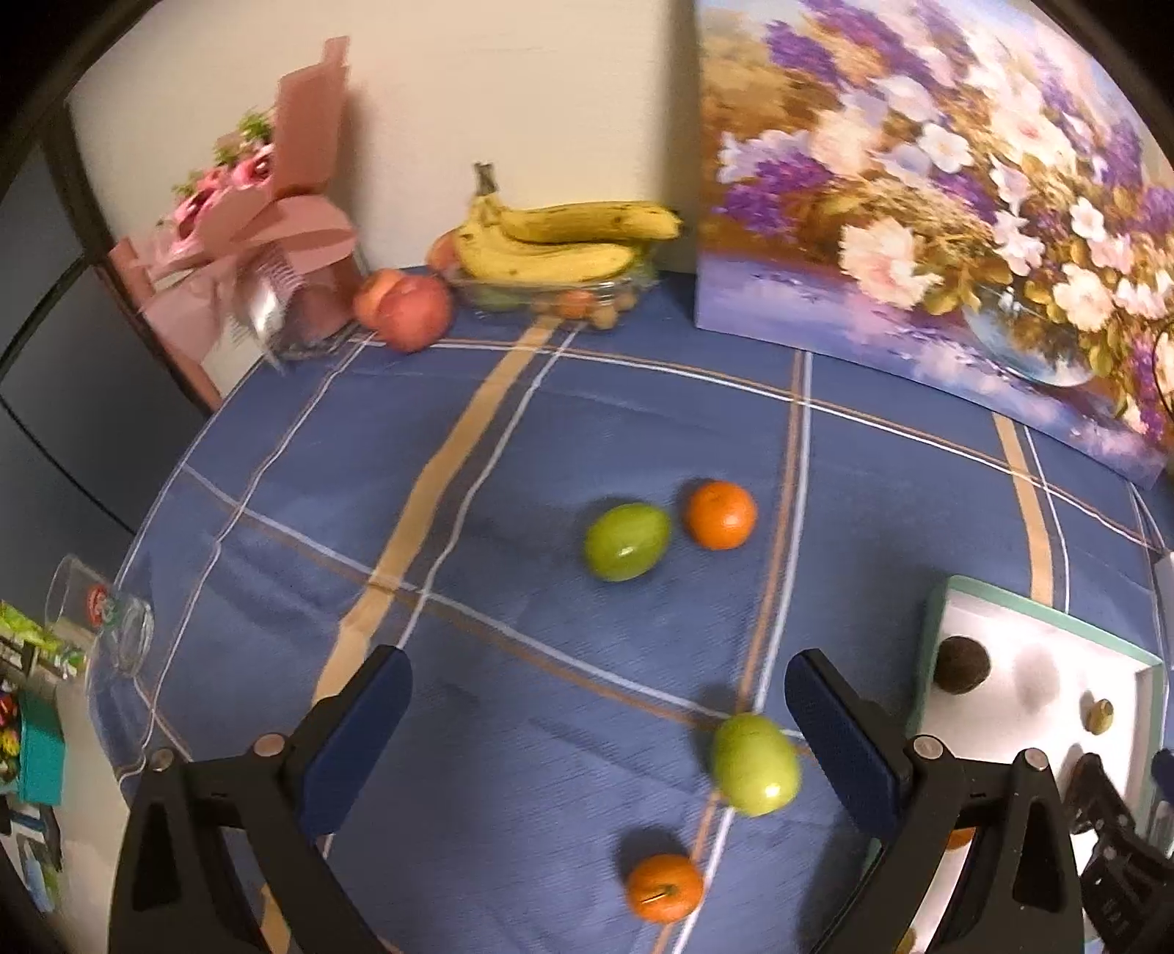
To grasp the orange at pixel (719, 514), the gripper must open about 3.9cm.
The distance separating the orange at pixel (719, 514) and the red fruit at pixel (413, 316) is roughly 32.0cm.
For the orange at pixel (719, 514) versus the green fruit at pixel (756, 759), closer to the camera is the green fruit.
